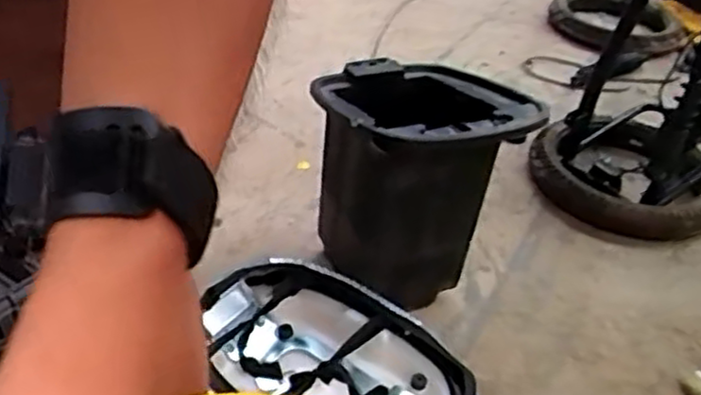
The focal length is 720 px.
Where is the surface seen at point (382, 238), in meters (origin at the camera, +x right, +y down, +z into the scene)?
(0.041, 0.054, 0.940)

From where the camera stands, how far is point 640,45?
160.0 centimetres

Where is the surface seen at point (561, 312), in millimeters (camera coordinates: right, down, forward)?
(320, 174, 1089)

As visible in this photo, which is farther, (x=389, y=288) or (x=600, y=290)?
(x=600, y=290)

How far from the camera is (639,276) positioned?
3.907 feet

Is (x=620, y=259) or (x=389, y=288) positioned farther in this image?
(x=620, y=259)

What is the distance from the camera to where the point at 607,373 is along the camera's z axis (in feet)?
3.459

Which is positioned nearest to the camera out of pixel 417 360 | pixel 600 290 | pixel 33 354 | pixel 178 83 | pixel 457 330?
pixel 33 354

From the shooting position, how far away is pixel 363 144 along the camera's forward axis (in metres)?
0.919

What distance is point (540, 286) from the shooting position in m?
1.116

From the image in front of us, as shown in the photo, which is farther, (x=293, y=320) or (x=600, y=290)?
(x=600, y=290)

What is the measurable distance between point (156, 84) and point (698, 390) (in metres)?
0.986

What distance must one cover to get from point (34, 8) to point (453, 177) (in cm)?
60.9

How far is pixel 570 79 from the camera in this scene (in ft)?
4.792

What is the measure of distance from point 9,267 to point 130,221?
24.81 inches

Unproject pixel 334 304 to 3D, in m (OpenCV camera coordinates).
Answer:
(-0.020, 0.141, 0.944)

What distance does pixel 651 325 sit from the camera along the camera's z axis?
1.109m

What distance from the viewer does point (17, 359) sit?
206 millimetres

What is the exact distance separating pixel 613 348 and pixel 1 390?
39.79 inches

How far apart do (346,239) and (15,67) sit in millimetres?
647

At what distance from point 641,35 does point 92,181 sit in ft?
5.294

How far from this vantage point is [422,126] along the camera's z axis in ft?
2.735

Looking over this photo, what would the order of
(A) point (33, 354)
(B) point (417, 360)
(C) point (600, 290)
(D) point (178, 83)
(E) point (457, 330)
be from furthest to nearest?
1. (C) point (600, 290)
2. (E) point (457, 330)
3. (B) point (417, 360)
4. (D) point (178, 83)
5. (A) point (33, 354)
